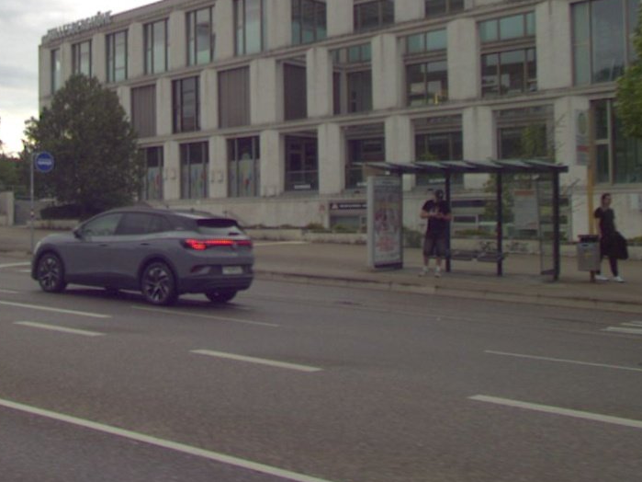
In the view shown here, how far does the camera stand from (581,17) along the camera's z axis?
40.1 m

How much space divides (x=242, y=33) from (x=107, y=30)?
1281 cm

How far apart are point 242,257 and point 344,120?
3365 cm

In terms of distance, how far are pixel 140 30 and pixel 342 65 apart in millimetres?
13379

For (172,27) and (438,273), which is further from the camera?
(172,27)

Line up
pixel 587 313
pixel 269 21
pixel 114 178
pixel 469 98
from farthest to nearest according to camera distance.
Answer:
pixel 269 21, pixel 469 98, pixel 114 178, pixel 587 313

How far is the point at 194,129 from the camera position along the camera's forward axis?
55.3 m

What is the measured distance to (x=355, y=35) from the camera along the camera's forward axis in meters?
46.6

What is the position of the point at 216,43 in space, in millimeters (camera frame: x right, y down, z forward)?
(-6099, -11299, 53499)

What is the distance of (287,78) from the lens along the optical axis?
52543 mm

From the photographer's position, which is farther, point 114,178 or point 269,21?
point 269,21

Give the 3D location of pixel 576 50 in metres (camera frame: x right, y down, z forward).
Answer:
(10.14, -7.64, 40.11)

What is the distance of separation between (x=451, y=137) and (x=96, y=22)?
83.4 ft

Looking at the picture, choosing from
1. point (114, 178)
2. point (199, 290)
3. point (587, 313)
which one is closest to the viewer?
point (199, 290)

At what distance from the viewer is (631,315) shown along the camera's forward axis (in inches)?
660

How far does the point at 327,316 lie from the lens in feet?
47.9

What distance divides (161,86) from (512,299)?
138 ft

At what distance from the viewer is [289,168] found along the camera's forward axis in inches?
2059

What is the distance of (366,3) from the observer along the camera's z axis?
55.4 metres

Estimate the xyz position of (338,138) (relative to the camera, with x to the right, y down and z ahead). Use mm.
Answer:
(812, -5109, 47876)

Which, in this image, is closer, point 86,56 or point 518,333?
point 518,333

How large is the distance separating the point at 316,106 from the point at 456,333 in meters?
36.4

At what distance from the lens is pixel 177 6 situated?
55.4m
